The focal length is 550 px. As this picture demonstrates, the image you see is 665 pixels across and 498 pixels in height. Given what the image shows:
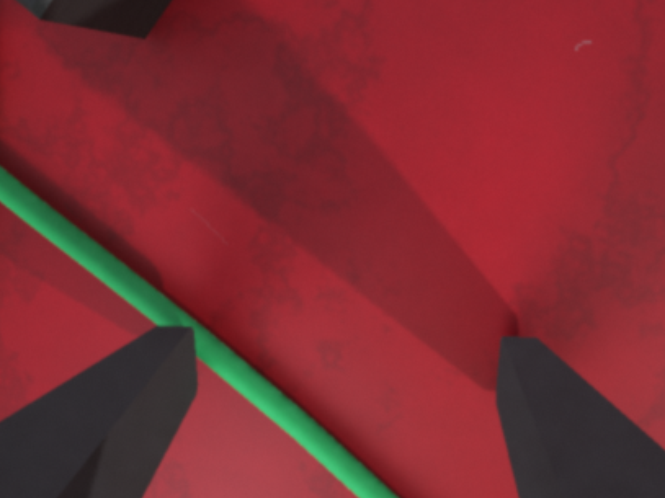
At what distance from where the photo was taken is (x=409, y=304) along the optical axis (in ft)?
0.436

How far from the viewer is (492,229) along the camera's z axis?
0.406 feet

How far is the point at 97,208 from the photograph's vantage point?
14.3 centimetres

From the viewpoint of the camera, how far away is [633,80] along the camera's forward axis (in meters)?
0.109

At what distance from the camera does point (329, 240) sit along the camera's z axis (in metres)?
0.133

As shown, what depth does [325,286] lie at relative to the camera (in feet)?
0.446

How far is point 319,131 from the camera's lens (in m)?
0.126

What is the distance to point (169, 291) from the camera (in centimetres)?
14.5

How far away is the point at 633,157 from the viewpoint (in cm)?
11.3
